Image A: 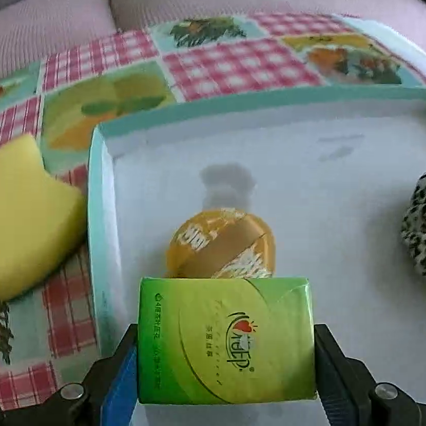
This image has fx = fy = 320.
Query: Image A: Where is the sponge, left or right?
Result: Left
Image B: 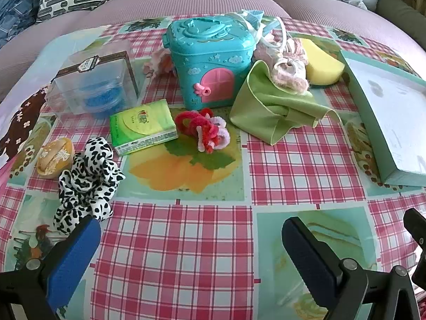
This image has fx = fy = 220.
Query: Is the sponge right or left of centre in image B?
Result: Right
